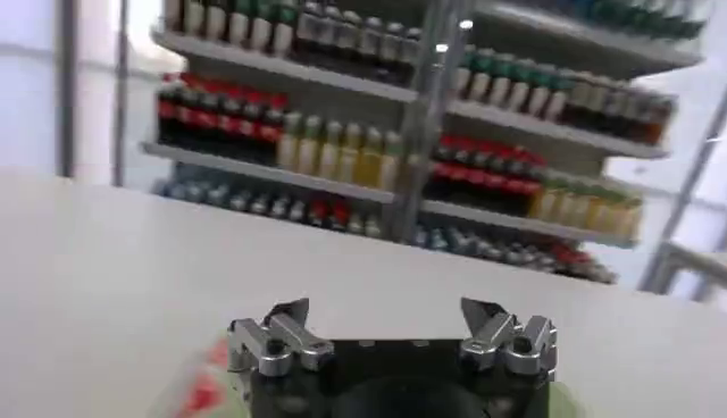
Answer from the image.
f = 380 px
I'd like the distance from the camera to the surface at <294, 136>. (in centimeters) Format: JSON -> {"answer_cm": 129.6}
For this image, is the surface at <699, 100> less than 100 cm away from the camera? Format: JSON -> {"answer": false}
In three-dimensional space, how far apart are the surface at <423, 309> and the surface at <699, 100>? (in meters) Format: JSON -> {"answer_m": 2.401}
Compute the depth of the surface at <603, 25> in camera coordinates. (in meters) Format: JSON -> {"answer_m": 1.333}
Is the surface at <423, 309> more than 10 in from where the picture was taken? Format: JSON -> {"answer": true}
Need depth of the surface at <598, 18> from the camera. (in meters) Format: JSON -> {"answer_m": 1.327}
